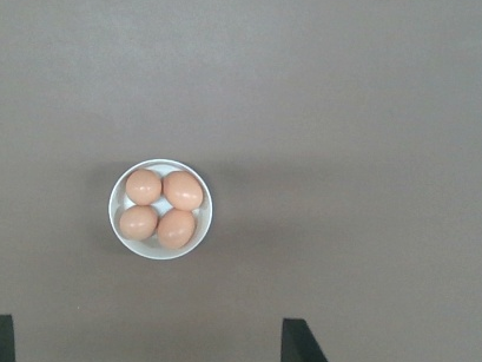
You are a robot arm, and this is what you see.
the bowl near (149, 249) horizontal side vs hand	left
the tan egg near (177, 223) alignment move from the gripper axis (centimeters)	0.9 to the right; 5.2 down
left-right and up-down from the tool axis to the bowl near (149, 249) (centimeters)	2.5 to the left; 8.5 down
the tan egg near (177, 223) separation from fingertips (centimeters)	36.6
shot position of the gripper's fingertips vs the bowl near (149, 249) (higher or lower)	lower
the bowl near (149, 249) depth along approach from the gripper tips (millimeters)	367
